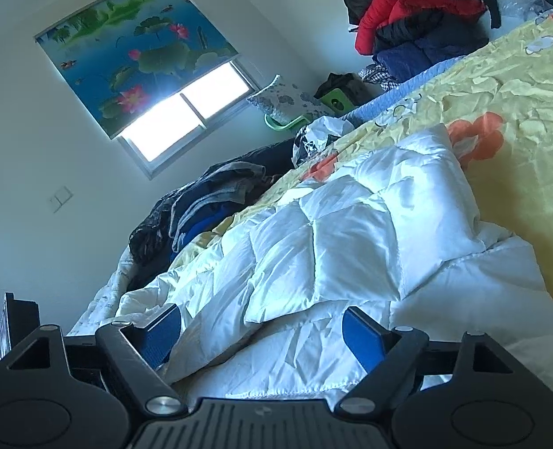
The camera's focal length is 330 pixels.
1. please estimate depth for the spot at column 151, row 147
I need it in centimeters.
211.7 cm
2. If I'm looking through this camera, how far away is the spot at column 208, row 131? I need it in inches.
89.2 in
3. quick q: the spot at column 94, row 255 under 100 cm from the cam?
Nope
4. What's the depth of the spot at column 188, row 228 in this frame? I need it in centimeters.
79.5 cm
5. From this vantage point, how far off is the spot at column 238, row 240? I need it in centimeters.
37.4 cm
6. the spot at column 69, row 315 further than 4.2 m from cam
Nope
